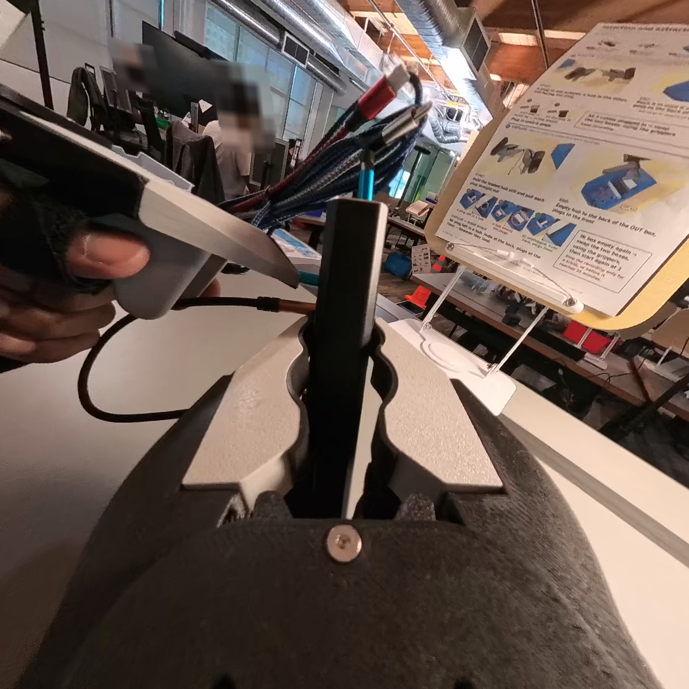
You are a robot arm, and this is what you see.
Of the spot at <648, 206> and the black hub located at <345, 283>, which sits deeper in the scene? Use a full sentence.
Of the spot at <648, 206> and the black hub located at <345, 283>, the one with the larger depth is the spot at <648, 206>.
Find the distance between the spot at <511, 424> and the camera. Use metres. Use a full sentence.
The spot at <511, 424> lies at roughly 0.392m from the camera.
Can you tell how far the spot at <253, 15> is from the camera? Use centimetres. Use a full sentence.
The spot at <253, 15> has a depth from the camera of 495.9cm.
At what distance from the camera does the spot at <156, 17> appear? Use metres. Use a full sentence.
The distance from the camera to the spot at <156, 17> is 4.548m.
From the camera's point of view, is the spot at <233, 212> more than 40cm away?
no
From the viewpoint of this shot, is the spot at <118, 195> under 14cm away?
yes
